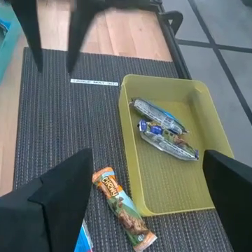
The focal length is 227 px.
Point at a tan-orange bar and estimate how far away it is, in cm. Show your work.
Pixel: (122, 205)
Edge pixels: (115, 214), (133, 203)
Span in pixels = √((133 - 115)² + (214 - 203)²) = 21 px
Physical span ≈ 3.2 cm
Depth = focal length · physical span / span in pixels = 227 · 3.2 / 21 = 34.6 cm
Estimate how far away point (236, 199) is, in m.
0.079
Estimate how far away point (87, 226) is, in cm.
33.9
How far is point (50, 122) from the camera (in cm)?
40.8
